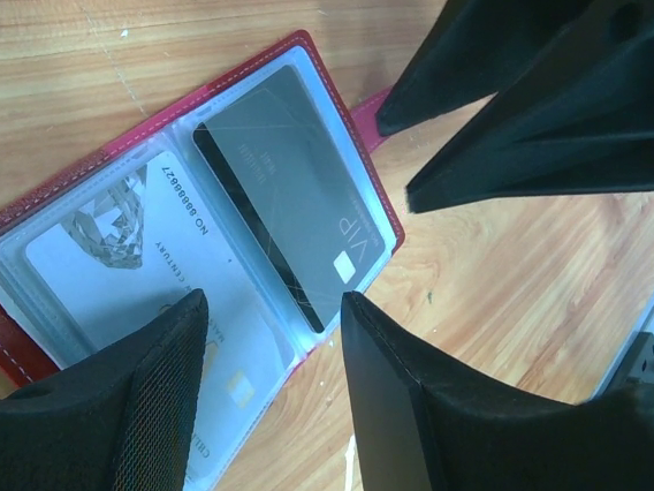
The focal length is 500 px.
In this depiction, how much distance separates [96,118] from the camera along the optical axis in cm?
13.9

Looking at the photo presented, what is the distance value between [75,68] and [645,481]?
152mm

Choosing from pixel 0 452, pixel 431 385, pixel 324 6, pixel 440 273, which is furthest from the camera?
pixel 440 273

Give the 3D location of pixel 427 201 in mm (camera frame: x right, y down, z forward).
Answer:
(35, -16, 179)

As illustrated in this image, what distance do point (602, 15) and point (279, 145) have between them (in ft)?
0.325

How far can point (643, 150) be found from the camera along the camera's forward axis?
0.167 m

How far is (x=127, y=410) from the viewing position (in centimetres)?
7.3

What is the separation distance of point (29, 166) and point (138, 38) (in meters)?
0.055

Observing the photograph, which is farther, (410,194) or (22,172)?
(410,194)

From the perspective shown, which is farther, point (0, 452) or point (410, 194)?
point (410, 194)

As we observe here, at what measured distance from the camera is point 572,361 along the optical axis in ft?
1.265

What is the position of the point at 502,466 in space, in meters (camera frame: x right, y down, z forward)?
(0.018, 0.023, 0.053)

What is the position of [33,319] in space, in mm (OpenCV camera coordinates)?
(-71, 18, 113)

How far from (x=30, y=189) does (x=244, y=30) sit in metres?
0.098

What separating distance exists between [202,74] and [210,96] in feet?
0.042

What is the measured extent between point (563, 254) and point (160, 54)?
328 mm

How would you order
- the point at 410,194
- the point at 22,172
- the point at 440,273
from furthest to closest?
the point at 440,273, the point at 410,194, the point at 22,172

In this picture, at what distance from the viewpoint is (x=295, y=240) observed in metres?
0.178

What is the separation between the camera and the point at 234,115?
0.162m

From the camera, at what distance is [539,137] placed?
0.158m

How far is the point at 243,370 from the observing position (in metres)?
0.159

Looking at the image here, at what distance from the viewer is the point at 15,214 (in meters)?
0.120

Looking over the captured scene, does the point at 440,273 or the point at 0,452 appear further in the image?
the point at 440,273
